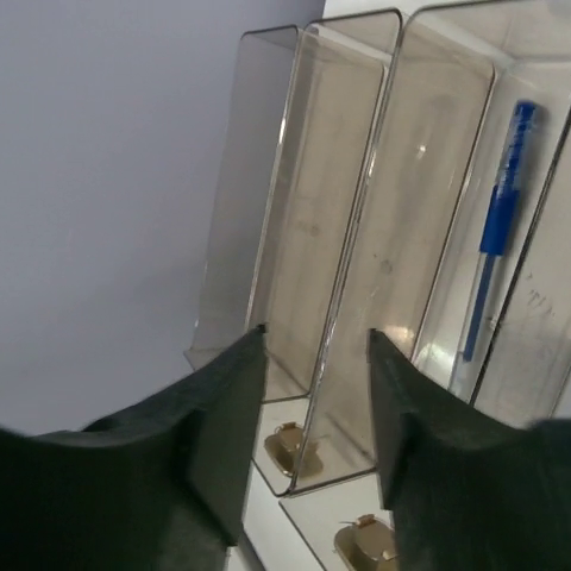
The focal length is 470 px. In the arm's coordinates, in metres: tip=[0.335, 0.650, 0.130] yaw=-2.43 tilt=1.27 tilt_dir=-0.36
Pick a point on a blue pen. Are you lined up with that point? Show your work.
Blue pen: at (507, 189)
Where the gripper would land if lowered straight down: (506, 342)
Offset right in the picture ≈ 0.010 m
Offset up in the picture ≈ 0.063 m
Picture right, in the arm's axes = (cos(yaw), sin(yaw)) = (cos(-2.43), sin(-2.43)) = (-0.757, -0.653)
Picture up, in the arm's axes = (-sin(yaw), cos(yaw)) = (0.653, -0.757)
Move = offset right * picture right + offset up * picture up = 0.010 * (-0.757, -0.653) + 0.063 * (0.653, -0.757) = (0.034, -0.054) m
New position = tip + move = (0.335, 0.650) + (0.034, -0.054) = (0.369, 0.596) m
Length of the move = sqrt(0.034^2 + (-0.054)^2) = 0.064 m
Lined up (within 0.02 m)? 0.064 >= 0.02, so no
